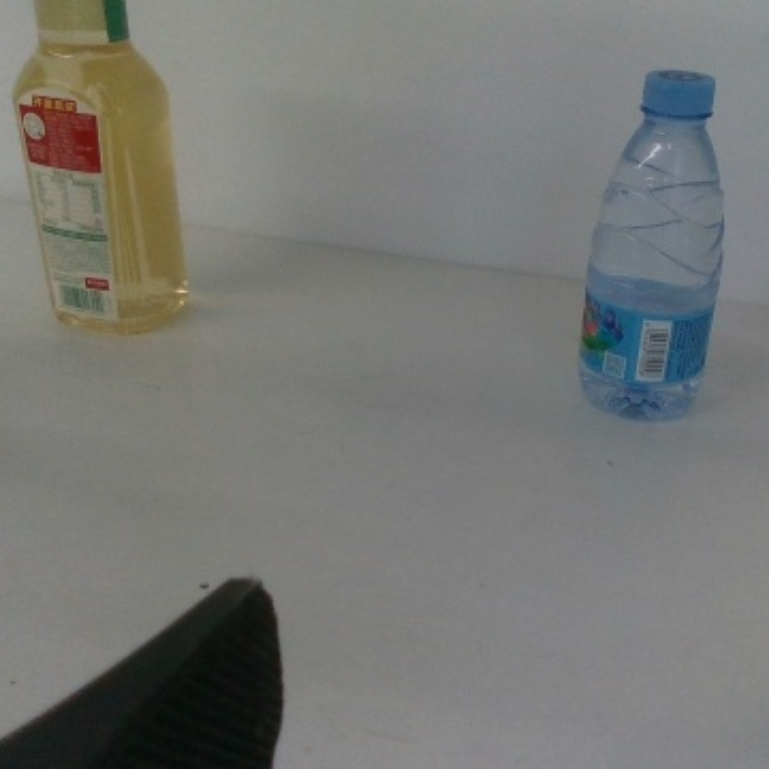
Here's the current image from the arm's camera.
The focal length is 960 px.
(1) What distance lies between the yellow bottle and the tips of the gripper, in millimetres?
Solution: About 442mm.
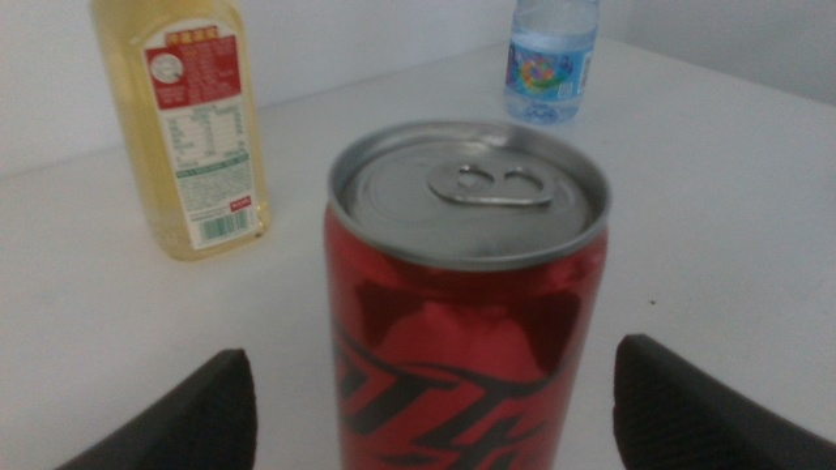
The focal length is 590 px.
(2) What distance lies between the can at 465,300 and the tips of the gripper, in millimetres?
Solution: About 31mm.
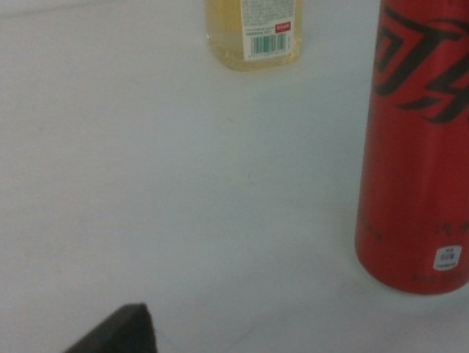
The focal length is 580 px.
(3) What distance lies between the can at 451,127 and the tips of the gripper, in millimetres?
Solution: About 98mm.
